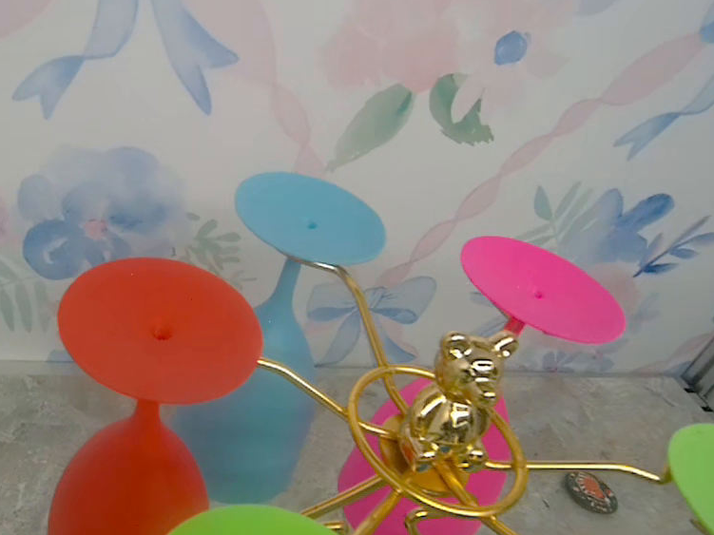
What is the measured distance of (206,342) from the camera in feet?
0.739

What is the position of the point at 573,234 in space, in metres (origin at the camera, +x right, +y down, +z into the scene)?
(0.212, -0.029, 0.768)

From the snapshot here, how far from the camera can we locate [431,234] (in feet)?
2.275

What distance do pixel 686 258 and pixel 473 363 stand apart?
701 millimetres

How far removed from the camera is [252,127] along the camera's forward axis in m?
0.546

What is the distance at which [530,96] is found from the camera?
64.1cm

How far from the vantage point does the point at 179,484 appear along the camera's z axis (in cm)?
26.2

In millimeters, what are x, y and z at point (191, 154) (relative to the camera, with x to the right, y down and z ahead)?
(-144, -90, 537)

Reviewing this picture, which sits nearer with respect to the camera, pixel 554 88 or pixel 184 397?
pixel 184 397

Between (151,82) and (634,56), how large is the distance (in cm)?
42.7

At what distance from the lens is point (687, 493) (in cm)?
25.9

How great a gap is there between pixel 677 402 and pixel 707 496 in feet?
2.287

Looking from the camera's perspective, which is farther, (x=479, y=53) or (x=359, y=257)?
(x=479, y=53)

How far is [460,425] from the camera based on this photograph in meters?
0.239

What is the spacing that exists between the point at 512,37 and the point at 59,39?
372 mm

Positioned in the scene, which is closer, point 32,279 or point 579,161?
point 32,279

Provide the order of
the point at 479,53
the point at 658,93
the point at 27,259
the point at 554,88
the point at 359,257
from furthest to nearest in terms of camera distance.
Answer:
the point at 658,93 > the point at 554,88 > the point at 479,53 > the point at 27,259 > the point at 359,257

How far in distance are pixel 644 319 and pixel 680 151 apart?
225 mm

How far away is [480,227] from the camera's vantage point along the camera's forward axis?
2.344ft

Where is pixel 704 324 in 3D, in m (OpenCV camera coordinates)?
(0.411, 0.072, 0.950)

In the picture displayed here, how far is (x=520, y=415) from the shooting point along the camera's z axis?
30.70 inches

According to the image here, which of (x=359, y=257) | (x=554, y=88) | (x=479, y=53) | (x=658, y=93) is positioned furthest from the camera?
(x=658, y=93)

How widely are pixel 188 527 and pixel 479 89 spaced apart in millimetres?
517
